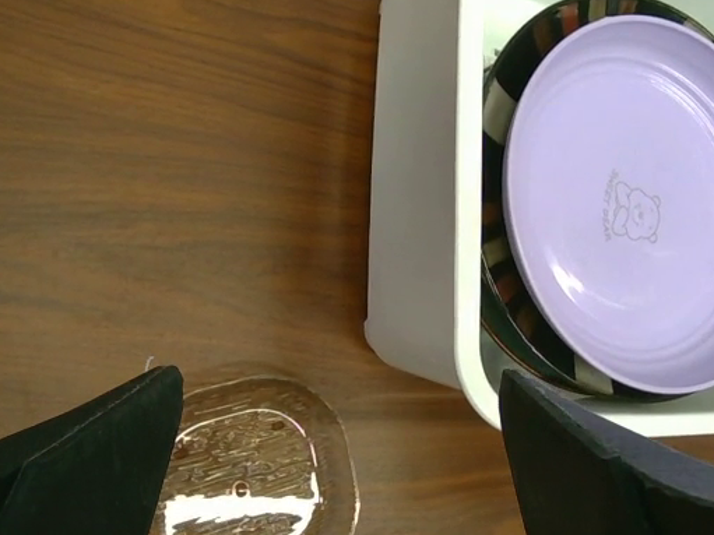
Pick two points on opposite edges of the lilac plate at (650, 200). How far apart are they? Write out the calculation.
True span ≈ 19.6 cm
Opposite edges: (652, 17), (652, 390)
Span in the image = 390 - 17 = 373 px
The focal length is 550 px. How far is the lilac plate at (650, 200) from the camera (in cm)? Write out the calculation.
Distance = focal length * true span / span in the image = 550 * 19.6 / 373 = 28.9 cm
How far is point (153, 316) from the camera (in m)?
0.336
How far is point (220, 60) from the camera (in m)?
0.365
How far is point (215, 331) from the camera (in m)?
0.351
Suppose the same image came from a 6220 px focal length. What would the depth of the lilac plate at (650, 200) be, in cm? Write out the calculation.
Distance = focal length * true span / span in the image = 6220 * 19.6 / 373 = 326.8 cm
